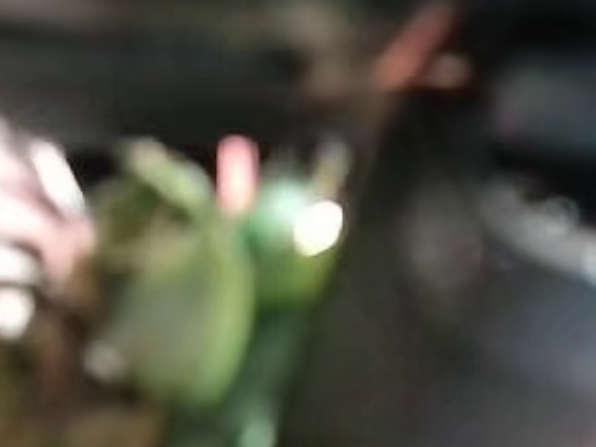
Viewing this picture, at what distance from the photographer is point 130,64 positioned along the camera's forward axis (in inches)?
2.31

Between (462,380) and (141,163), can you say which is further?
(141,163)

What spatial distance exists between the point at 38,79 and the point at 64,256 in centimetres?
4.9

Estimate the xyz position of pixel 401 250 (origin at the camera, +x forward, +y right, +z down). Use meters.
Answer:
(0.061, 0.010, 0.003)

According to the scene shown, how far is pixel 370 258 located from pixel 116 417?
0.178ft

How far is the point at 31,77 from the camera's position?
61 millimetres

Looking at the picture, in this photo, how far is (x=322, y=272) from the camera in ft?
0.227

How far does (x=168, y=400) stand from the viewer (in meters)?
0.096

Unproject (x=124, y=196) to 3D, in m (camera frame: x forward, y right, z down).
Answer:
(0.110, -0.030, -0.005)

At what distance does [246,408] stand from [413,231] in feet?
0.153

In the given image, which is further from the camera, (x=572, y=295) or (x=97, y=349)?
(x=97, y=349)

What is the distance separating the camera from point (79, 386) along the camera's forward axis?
0.329 feet

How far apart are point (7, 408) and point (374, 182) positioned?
0.075m

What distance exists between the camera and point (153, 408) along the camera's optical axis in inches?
3.81

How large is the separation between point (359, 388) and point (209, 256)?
0.141ft

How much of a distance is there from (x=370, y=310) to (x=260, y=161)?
0.047m

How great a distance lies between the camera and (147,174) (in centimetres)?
10.7

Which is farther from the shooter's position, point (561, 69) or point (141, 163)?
point (141, 163)

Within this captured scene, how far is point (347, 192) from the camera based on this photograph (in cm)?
6.6

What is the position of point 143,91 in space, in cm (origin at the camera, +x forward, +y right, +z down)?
(6.3, -1.5, -1.3)

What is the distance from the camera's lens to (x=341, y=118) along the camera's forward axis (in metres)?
0.069
